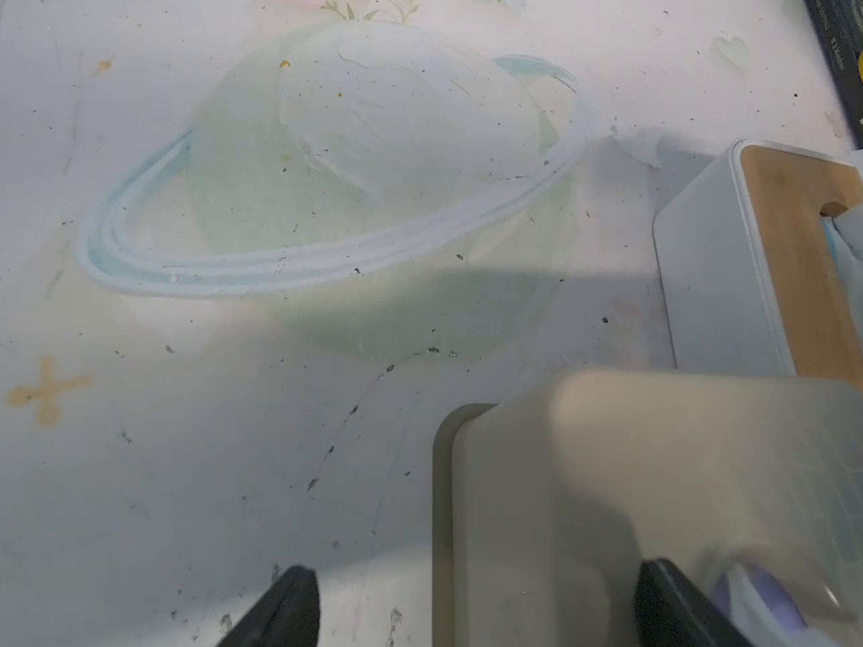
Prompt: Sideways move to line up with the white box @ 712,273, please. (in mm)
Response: Maybe 113 mm to the right.

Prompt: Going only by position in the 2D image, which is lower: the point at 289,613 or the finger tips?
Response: The point at 289,613 is lower in the 2D image.

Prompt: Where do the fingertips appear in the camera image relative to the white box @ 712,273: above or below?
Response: The fingertips appear below the white box @ 712,273 in the camera image.

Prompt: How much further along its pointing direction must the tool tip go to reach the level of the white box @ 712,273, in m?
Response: 0.139 m ahead.

